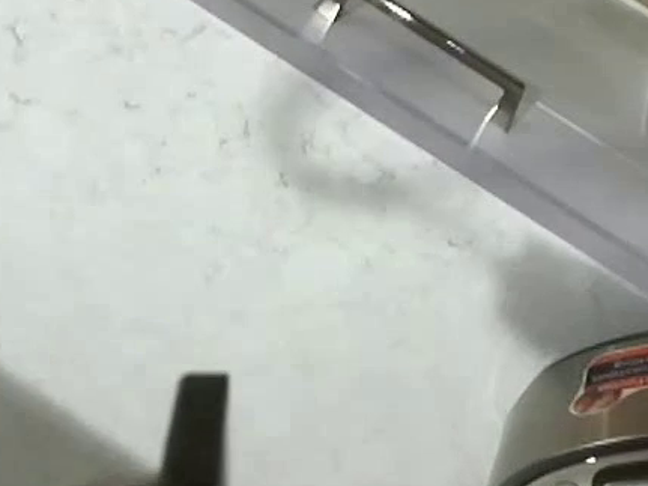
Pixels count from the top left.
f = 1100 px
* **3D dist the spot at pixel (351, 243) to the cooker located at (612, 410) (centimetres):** 18.6
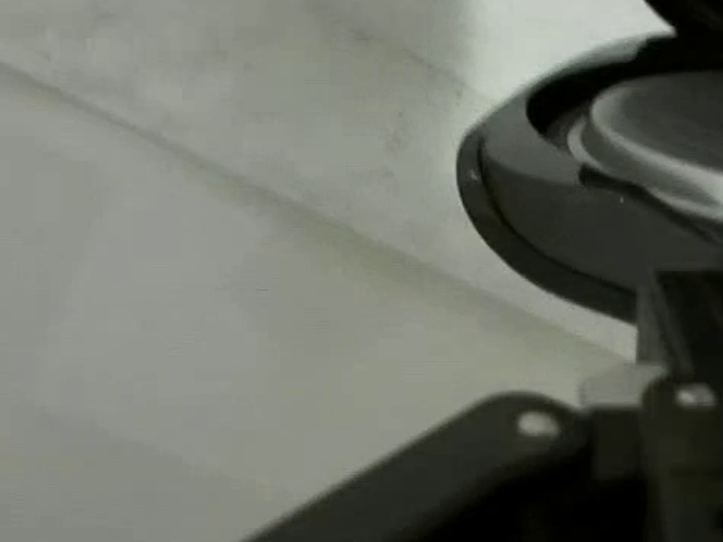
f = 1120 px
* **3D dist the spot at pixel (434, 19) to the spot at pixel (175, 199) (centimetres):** 23.0
